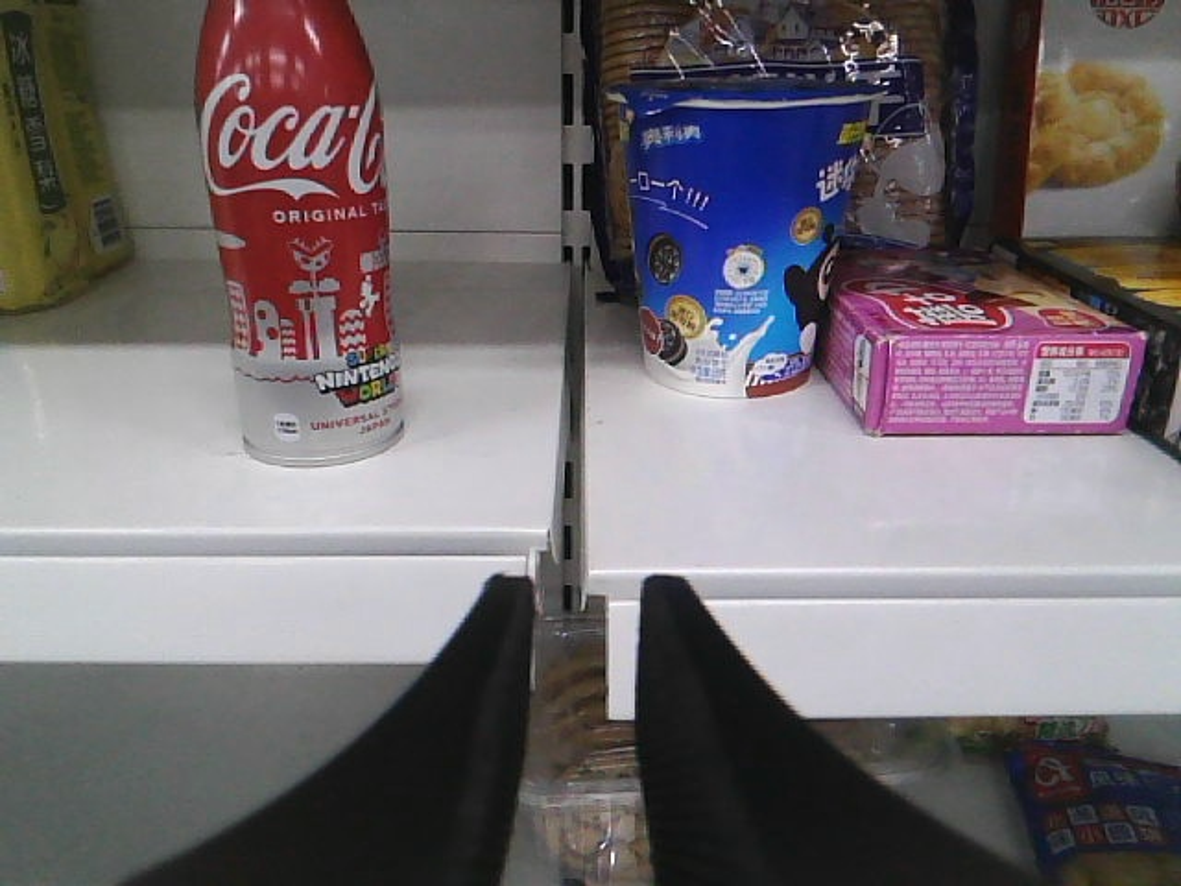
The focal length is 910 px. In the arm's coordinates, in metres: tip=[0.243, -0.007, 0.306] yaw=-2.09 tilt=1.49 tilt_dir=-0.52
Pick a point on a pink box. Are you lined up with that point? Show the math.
Pink box: pixel (945, 342)
Going straight down, the gripper lands: below the picture
Offset right in the picture: about 0.115 m
Offset up in the picture: about 0.180 m
Picture right, in the arm's axes = (cos(yaw), sin(yaw)) = (cos(-2.09), sin(-2.09)) = (-0.496, -0.868)
Picture up, in the arm's axes = (-sin(yaw), cos(yaw)) = (0.868, -0.496)
Move = offset right * picture right + offset up * picture up = 0.115 * (-0.496, -0.868) + 0.180 * (0.868, -0.496) = (0.099, -0.189) m
Target = tip + move = (0.243, -0.007) + (0.099, -0.189) = (0.342, -0.196) m
Length of the move = sqrt(0.099^2 + (-0.189)^2) = 0.213 m
Lined up (within 0.02 m)? 0.213 >= 0.02, so no
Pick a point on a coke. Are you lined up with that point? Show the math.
Coke: pixel (288, 109)
Going straight down, the gripper lands: below the picture
Offset right in the picture: about -0.083 m
Offset up in the picture: about 0.165 m
Picture right, in the arm's axes = (cos(yaw), sin(yaw)) = (cos(-2.09), sin(-2.09)) = (-0.496, -0.868)
Picture up, in the arm's axes = (-sin(yaw), cos(yaw)) = (0.868, -0.496)
Move = offset right * picture right + offset up * picture up = -0.083 * (-0.496, -0.868) + 0.165 * (0.868, -0.496) = (0.184, -0.010) m
Target = tip + move = (0.243, -0.007) + (0.184, -0.010) = (0.427, -0.017) m
Length of the move = sqrt(0.184^2 + (-0.010)^2) = 0.184 m
Lined up (within 0.02 m)? 0.184 >= 0.02, so no
